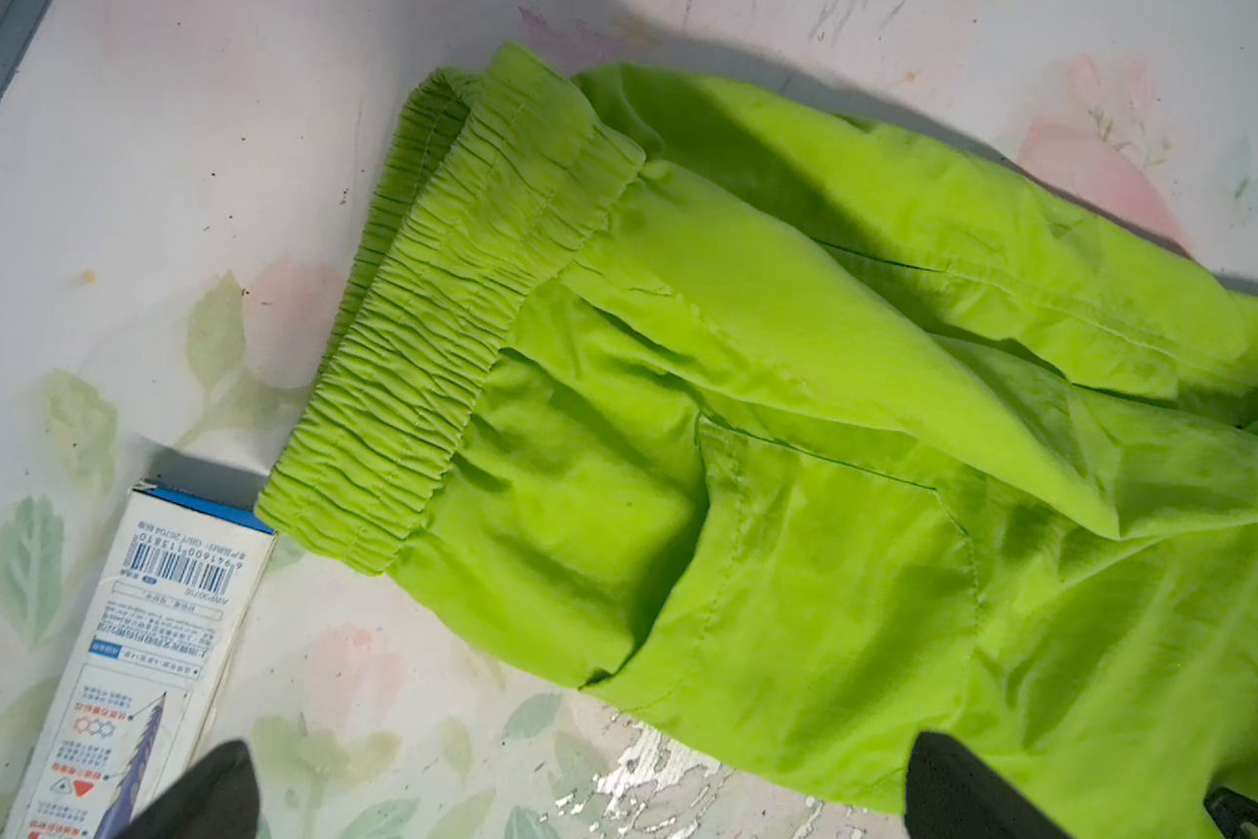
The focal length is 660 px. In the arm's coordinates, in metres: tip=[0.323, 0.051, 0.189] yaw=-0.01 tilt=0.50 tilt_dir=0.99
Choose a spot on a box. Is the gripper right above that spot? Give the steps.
Box: at (139, 660)
Where the gripper would land: (450, 500)
Gap right in the picture ~ -0.107 m
Gap up in the picture ~ -0.046 m
Picture right, in the arm's axes = (cos(yaw), sin(yaw)) = (cos(-0.01), sin(-0.01)) = (1.000, -0.010)
Picture up, in the arm's axes = (-sin(yaw), cos(yaw)) = (0.010, 1.000)
Move = gap right * picture right + gap up * picture up = -0.107 * (1.000, -0.010) + (-0.046) * (0.010, 1.000) = (-0.107, -0.045) m
Goal = tip + move = (0.323, 0.051) + (-0.107, -0.045) = (0.216, 0.006) m
Distance to move = sqrt((-0.107)**2 + (-0.045)**2) = 0.116 m
Lined up (within 0.02 m)? 0.116 >= 0.02, so no
